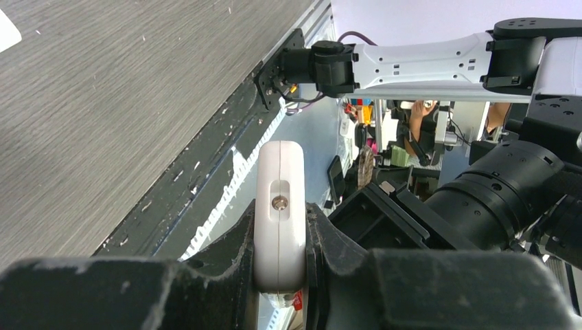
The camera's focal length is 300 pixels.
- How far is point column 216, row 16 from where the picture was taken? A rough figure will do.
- About 0.40 meters.
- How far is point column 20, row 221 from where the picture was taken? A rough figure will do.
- About 0.23 meters.
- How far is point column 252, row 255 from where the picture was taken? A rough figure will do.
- About 0.09 meters.
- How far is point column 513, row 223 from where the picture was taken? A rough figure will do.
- About 0.19 meters.
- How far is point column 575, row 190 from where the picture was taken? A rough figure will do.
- About 0.19 meters.
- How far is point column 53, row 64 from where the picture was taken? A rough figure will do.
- About 0.24 meters.
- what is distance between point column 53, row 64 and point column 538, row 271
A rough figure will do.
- About 0.32 meters.
